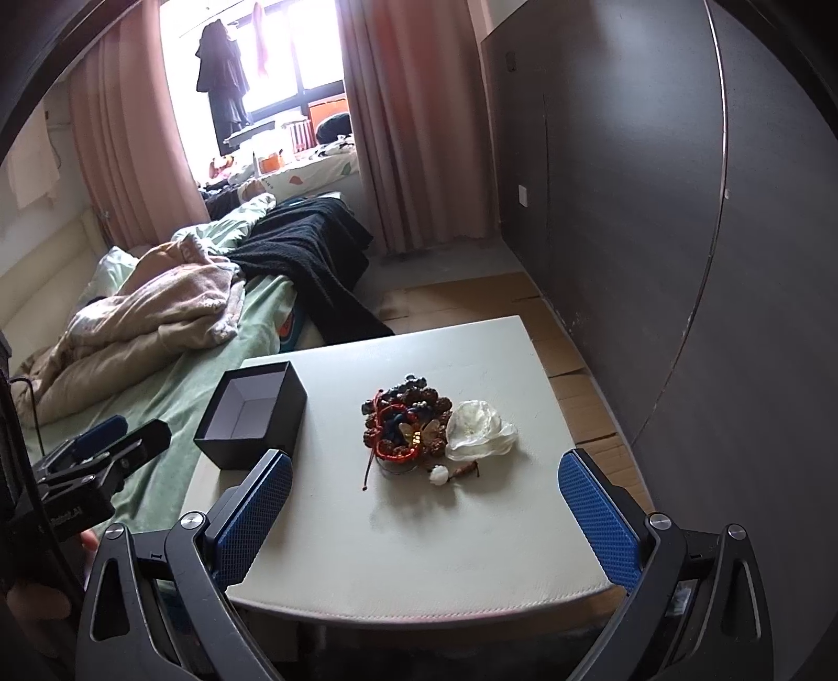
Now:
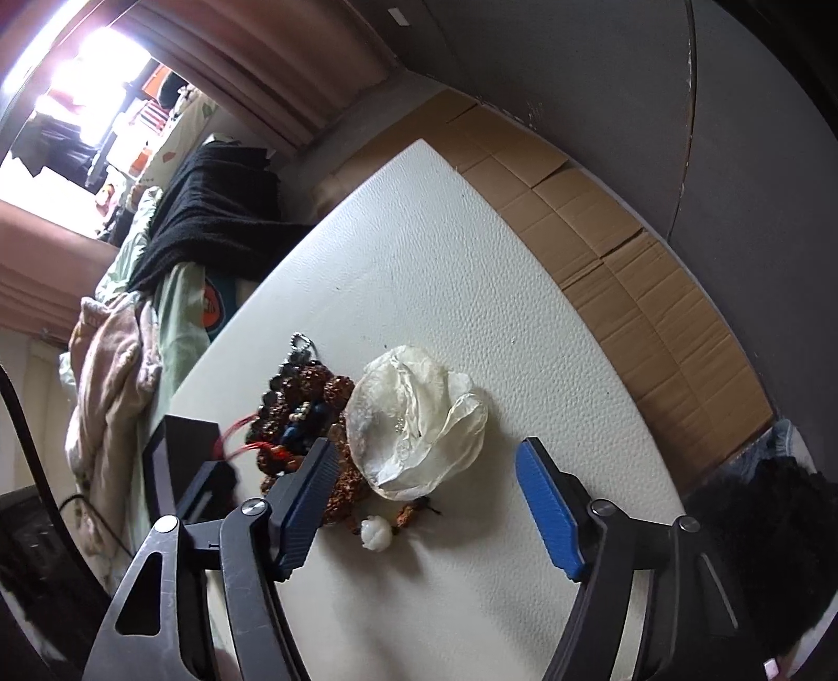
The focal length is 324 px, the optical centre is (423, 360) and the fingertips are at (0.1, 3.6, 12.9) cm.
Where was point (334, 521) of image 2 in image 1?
[415, 462]
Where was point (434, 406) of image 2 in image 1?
[494, 426]
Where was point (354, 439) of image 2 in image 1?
[449, 426]
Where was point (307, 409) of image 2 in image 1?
[424, 404]
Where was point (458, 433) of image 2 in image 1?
[501, 440]
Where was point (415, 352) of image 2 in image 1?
[489, 405]
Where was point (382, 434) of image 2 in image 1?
[463, 430]
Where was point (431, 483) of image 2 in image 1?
[483, 455]
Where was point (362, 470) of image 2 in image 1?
[448, 440]
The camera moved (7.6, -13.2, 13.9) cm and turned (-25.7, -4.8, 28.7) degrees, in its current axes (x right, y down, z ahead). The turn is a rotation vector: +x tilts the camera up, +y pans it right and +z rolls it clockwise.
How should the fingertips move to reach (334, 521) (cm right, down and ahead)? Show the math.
In image 1: (415, 462)
Lens distortion: large, but it has little effect on this depth
Corrected for the turn = (415, 462) rotated by (25.7, 4.8, -28.7) degrees = (454, 304)
Parallax in y = 304 - 521 = -217 px
Pixels from centre = 304 - 360 = -56 px
Depth = (focal length * move down - pixels from centre * move ahead) / parallax = (324 * (-13.2) - (-56) * 13.9) / (-217) = (-4276.8 - (-778.4)) / (-217) = -3498.4 / (-217) = 16.1 cm
Right of the camera: about -5.0 cm
Down from the camera: about 9.1 cm
From the fingertips = (right, down, depth) - fingertips = (-5.0, 9.1, 16.1) - (0.1, 3.6, 12.9) = (-5.1, 5.5, 3.2) cm
If I closed now, would that point be between the fingertips? no
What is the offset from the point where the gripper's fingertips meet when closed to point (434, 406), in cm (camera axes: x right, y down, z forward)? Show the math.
In image 1: (494, 426)
Lens distortion: small
Corrected for the turn = (494, 426) rotated by (25.7, 4.8, -28.7) degrees = (512, 231)
Parallax in y = 231 - 406 = -175 px
Pixels from centre = 231 - 360 = -129 px
Depth = (focal length * move down - pixels from centre * move ahead) / parallax = (324 * (-13.2) - (-129) * 13.9) / (-175) = (-4276.8 - (-1793.1)) / (-175) = -2483.7 / (-175) = 14.2 cm
Right of the camera = (x - centre x) * depth / focal length = (434 - 423) * 14.2 / 324 = 0.5 cm
Down from the camera = (y - centre y) * depth / focal length = (406 - 360) * 14.2 / 324 = 2.0 cm
From the fingertips = (right, down, depth) - fingertips = (0.5, 2.0, 14.2) - (0.1, 3.6, 12.9) = (0.4, -1.6, 1.3) cm
If I closed now, would that point be between the fingertips? no
